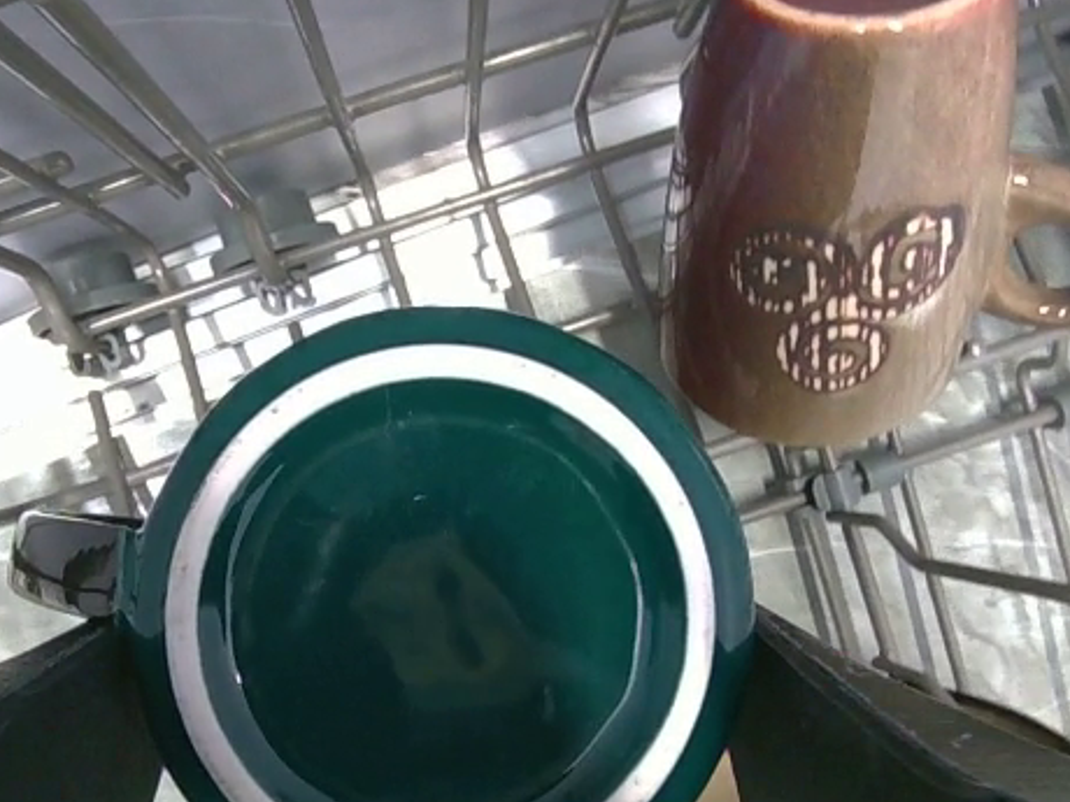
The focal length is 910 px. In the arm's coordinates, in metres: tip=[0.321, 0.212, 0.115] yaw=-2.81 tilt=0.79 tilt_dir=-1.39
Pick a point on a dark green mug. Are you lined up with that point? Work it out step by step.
Dark green mug: at (429, 596)
Spot straight below the gripper: (449, 616)
Offset right in the image ≈ -0.005 m
Offset up in the image ≈ 0.007 m
Image right, in the arm's axes = (cos(yaw), sin(yaw)) = (cos(-2.81), sin(-2.81)) = (-0.946, -0.326)
Image up, in the arm's axes = (-sin(yaw), cos(yaw)) = (0.326, -0.946)
Move = offset right * image right + offset up * image up = -0.005 * (-0.946, -0.326) + 0.007 * (0.326, -0.946) = (0.007, -0.005) m
New position = tip + move = (0.321, 0.212) + (0.007, -0.005) = (0.328, 0.207) m
Distance to move = sqrt(0.007^2 + (-0.005)^2) = 0.009 m
Lined up (within 0.02 m)? 0.009 < 0.02, so yes
